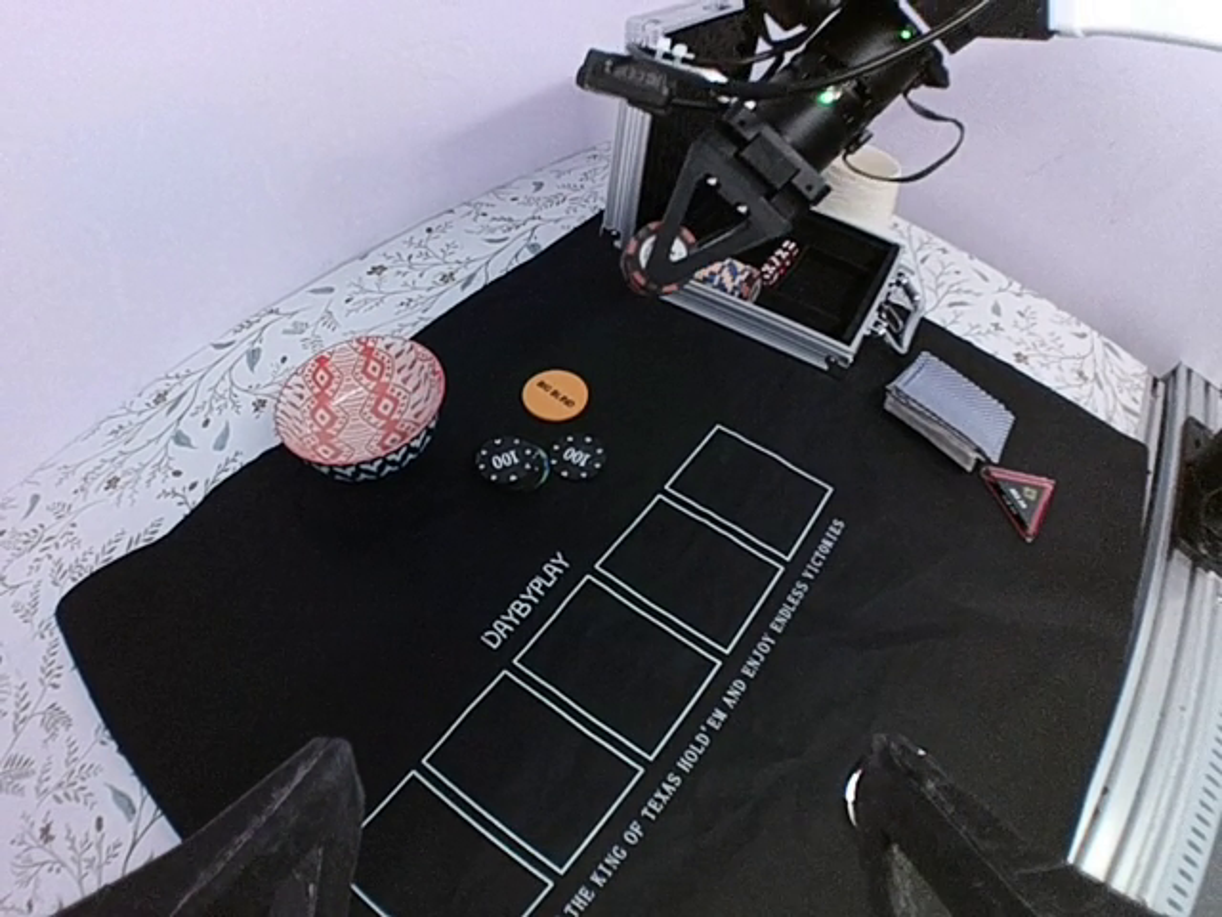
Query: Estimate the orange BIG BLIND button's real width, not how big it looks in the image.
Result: 4.6 cm.
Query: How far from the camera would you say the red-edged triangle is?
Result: 42.6 cm.
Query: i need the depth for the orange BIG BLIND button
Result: 47.8 cm.
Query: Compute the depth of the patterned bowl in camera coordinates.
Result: 45.1 cm.
